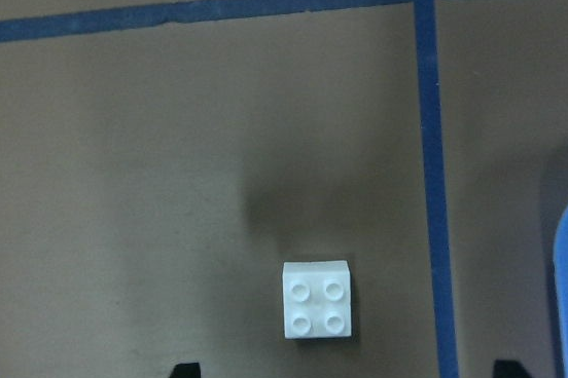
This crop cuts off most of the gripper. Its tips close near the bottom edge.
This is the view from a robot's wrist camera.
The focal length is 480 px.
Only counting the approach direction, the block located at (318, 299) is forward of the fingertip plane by 6.8 cm.
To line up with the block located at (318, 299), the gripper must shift left.
